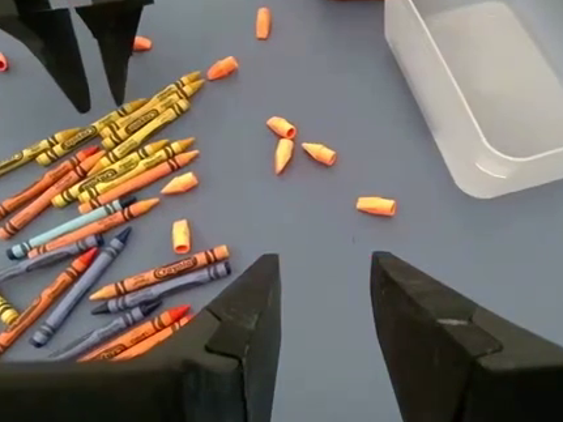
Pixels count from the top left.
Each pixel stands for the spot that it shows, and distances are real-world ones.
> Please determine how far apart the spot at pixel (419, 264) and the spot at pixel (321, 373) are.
89 mm
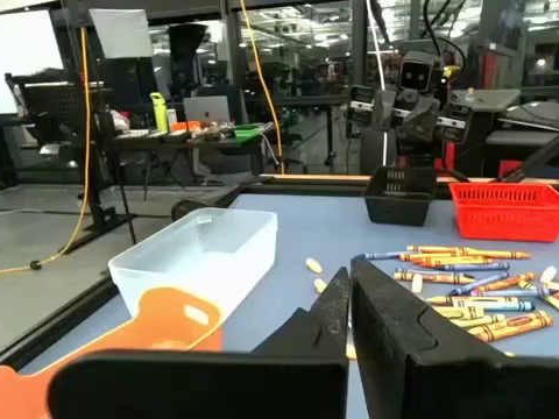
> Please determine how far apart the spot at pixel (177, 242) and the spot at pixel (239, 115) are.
2164 mm
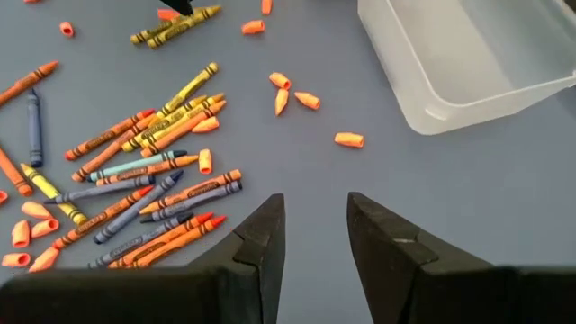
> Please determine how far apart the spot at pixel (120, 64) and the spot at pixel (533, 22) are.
393 mm
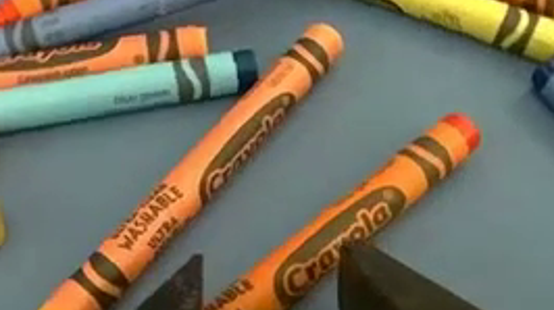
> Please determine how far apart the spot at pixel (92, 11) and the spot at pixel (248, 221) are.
58 mm
